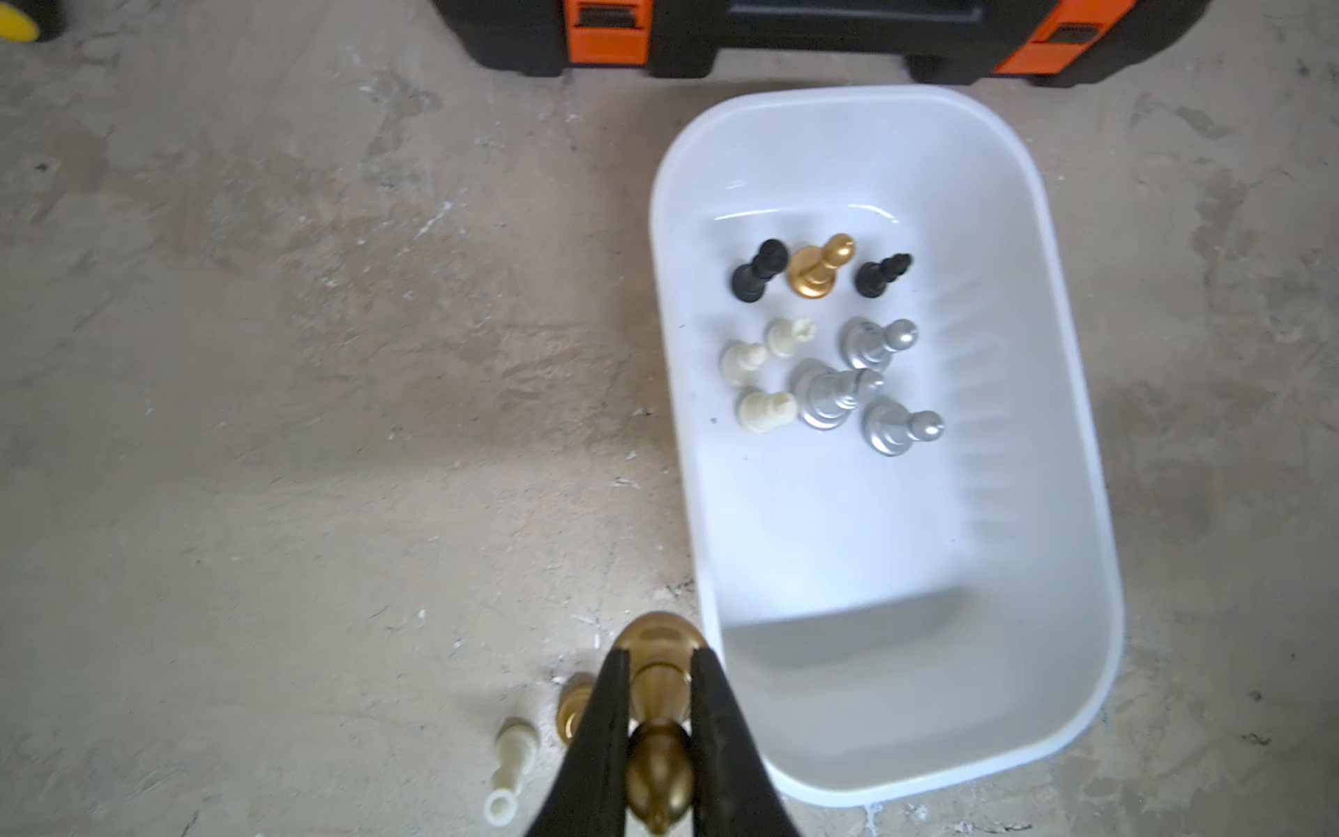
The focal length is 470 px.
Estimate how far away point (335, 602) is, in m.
0.21
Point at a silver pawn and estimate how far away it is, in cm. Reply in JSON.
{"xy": [872, 341], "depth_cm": 23.1}
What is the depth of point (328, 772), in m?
0.20
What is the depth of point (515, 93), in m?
0.24
